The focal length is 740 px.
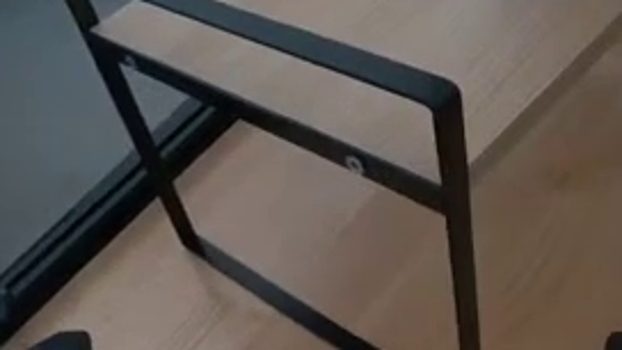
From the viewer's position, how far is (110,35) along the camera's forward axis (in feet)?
1.078

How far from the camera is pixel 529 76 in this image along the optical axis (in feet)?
0.807

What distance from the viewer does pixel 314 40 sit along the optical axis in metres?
0.227

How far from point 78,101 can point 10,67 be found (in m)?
0.377

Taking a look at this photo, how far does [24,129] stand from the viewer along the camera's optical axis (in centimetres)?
198.2

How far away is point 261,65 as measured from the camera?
284 mm

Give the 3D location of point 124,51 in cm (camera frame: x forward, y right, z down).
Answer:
(31.9, -8.0, -5.2)

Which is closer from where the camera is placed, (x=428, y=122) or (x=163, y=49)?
(x=428, y=122)

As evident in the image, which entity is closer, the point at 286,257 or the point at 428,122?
the point at 428,122

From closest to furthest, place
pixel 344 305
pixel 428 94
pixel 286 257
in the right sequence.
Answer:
pixel 428 94
pixel 344 305
pixel 286 257

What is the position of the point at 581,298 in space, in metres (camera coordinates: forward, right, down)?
(0.351, 0.128, 0.059)

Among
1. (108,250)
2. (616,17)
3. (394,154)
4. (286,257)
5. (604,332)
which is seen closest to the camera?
(394,154)

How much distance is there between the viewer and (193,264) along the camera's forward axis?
1.386 feet

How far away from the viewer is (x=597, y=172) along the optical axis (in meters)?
0.408

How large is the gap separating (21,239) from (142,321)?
4.560 ft

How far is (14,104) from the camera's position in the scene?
2.091 metres

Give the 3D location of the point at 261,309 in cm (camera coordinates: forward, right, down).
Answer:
(38.6, -2.6, 7.1)

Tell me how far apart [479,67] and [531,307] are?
147 mm

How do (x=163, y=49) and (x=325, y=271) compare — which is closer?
(x=163, y=49)

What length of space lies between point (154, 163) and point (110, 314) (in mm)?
90

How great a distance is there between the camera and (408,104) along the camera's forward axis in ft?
0.817

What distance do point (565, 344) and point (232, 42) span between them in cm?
19.9
